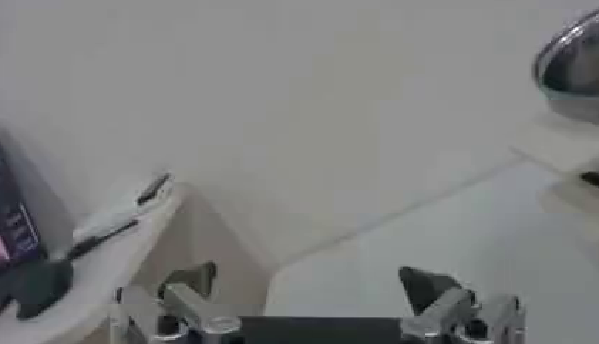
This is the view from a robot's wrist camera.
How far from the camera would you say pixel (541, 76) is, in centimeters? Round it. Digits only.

39

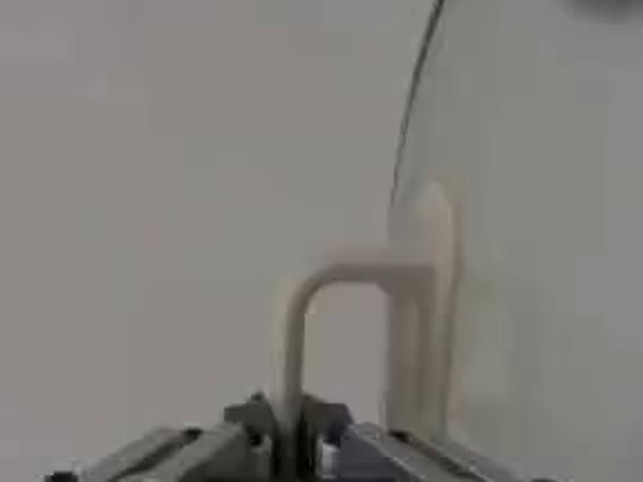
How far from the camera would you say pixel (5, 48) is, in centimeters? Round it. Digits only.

54

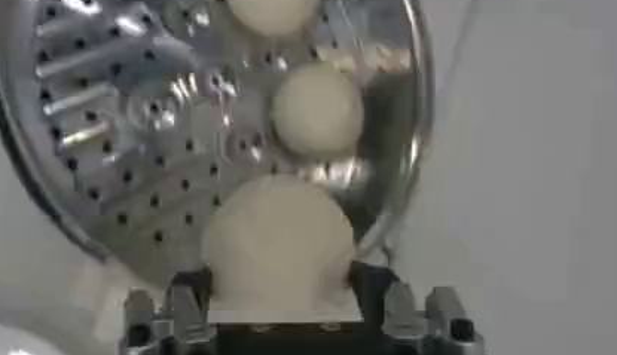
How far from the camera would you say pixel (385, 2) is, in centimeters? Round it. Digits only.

38

